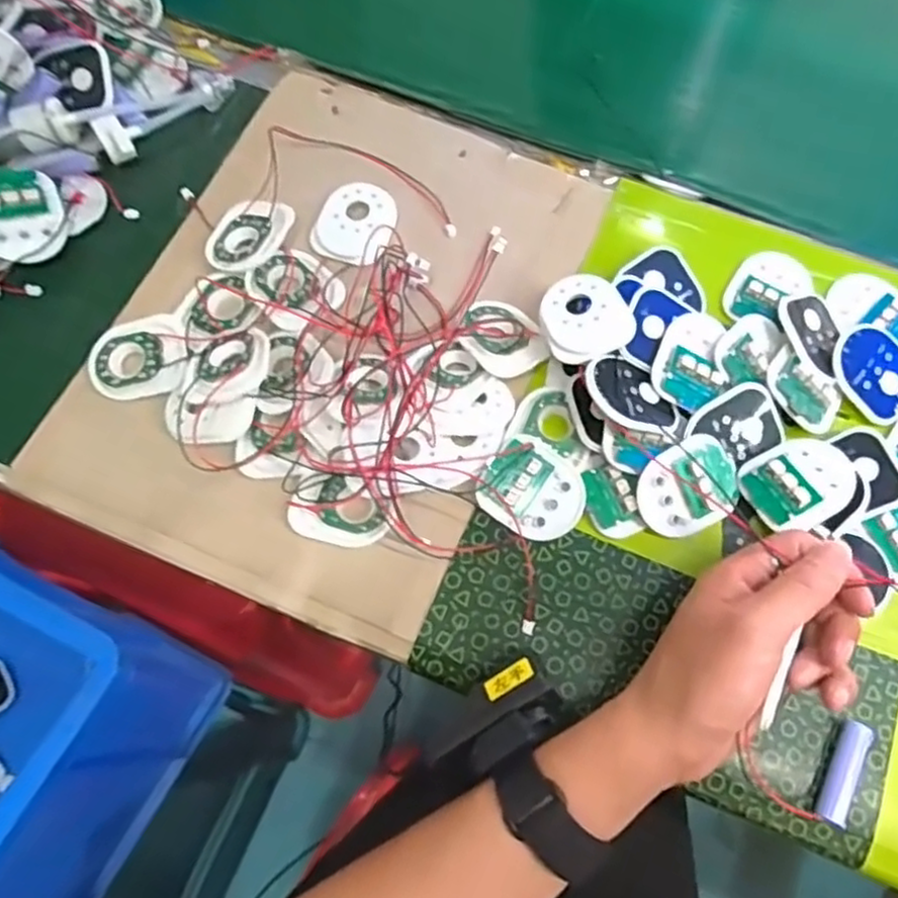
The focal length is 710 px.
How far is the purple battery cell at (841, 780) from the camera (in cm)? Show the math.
Opposite edges: (860, 722), (828, 823)
Actual span: about 5.2 cm
Span in the image = sqrt((860 - 828)^2 + (823 - 722)^2) = 106 px
Distance = focal length * actual span / span in the image = 710 * 5.2 / 106 = 34.8 cm
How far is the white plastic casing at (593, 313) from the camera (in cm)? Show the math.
Opposite edges: (547, 343), (631, 309)
Actual span: about 5.1 cm
Span in the image = sqrt((631 - 547)^2 + (343 - 309)^2) = 91 px
Distance = focal length * actual span / span in the image = 710 * 5.1 / 91 = 39.8 cm
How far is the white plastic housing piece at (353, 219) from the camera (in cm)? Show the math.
Opposite edges: (374, 184), (337, 260)
Actual span: about 5.4 cm
Span in the image = sqrt((374 - 337)^2 + (260 - 184)^2) = 85 px
Distance = focal length * actual span / span in the image = 710 * 5.4 / 85 = 45.1 cm
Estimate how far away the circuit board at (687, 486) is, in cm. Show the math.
Opposite edges: (689, 436), (688, 536)
Actual span: about 5.5 cm
Span in the image = sqrt((689 - 688)^2 + (536 - 436)^2) = 100 px
Distance = focal length * actual span / span in the image = 710 * 5.5 / 100 = 39.0 cm
